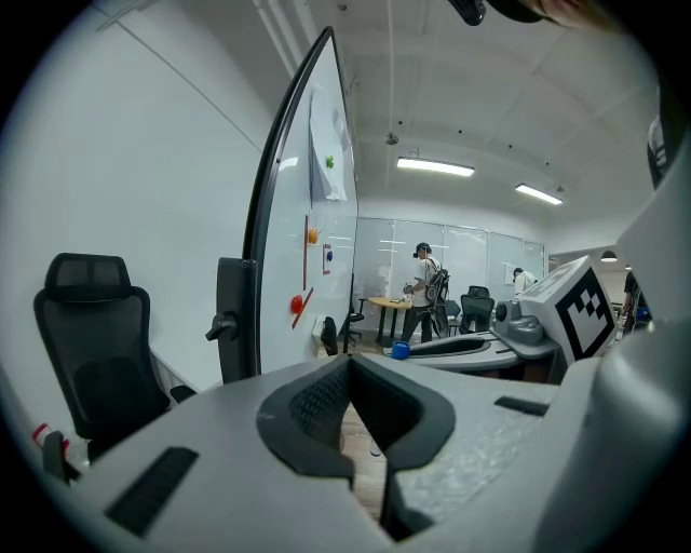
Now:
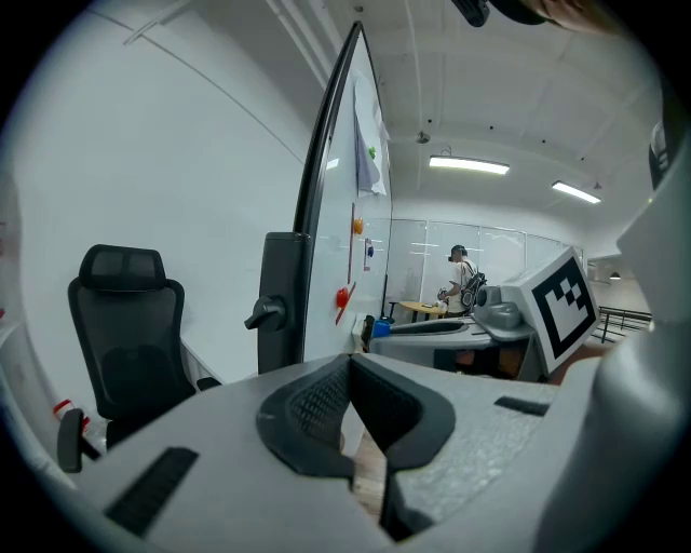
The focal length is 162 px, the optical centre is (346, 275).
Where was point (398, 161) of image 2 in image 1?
[367, 160]
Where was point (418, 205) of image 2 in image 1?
[385, 204]
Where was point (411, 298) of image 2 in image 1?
[379, 294]
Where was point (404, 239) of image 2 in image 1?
[371, 237]
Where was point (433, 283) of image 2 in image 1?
[399, 278]
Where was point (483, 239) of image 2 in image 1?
[447, 236]
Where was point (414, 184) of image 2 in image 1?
[382, 183]
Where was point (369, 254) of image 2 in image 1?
[328, 258]
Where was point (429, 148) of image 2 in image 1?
[397, 149]
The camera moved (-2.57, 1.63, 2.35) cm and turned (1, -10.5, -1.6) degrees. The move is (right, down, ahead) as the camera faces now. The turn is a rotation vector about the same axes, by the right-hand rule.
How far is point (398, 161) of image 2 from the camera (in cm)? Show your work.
Same point in image 1: (367, 160)
Lens distortion: too large to triangulate
Depth ≈ 302.6 cm
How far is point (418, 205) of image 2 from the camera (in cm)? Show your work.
Same point in image 1: (385, 204)
Lens distortion: small
Corrected for the turn = (385, 204) rotated by (-1, 10.5, 1.6) degrees = (420, 204)
Parallax in x = 420 - 418 = 2 px, too small to triangulate
Depth ≈ 317.6 cm
